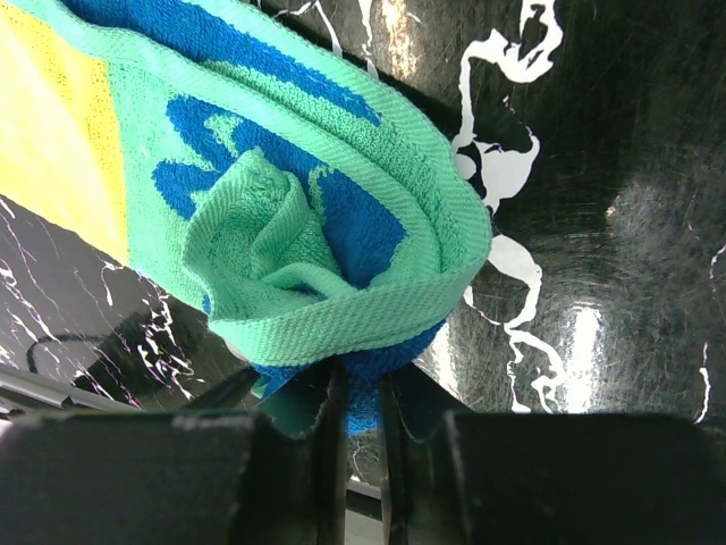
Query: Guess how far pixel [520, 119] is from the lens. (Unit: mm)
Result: 108 mm
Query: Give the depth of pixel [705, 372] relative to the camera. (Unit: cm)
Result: 12.9 cm
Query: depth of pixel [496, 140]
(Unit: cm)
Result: 11.3 cm
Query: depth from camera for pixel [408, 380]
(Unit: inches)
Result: 3.8 in
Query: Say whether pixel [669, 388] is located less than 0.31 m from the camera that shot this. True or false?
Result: True
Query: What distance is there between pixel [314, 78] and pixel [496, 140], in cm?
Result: 5.1 cm
